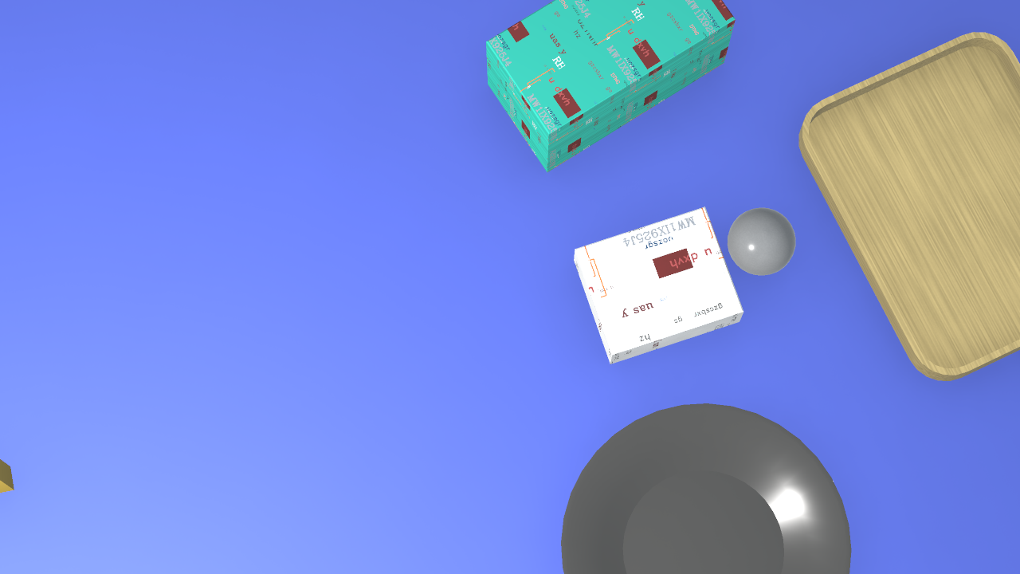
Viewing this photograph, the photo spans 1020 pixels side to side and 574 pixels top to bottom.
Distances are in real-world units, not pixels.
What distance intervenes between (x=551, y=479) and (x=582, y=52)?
24.7 cm

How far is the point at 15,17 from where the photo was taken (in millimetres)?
1394

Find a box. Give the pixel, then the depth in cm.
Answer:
(600, 66), 130.4 cm

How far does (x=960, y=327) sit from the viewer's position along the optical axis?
1.343 meters

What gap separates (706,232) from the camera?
133.1 cm

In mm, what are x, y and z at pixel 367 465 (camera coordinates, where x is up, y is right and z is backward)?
(-104, -83, -1329)

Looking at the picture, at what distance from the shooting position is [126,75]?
4.545 ft

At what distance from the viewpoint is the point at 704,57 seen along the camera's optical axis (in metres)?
1.345

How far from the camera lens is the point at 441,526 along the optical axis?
1.320 meters

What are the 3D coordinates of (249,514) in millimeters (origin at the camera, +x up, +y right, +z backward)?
(-132, -151, -1322)

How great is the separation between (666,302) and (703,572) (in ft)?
0.513

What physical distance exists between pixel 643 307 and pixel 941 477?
199 millimetres

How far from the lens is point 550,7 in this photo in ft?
4.304

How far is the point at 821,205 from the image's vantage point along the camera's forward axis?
1.364 metres

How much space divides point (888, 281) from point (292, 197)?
35.8cm
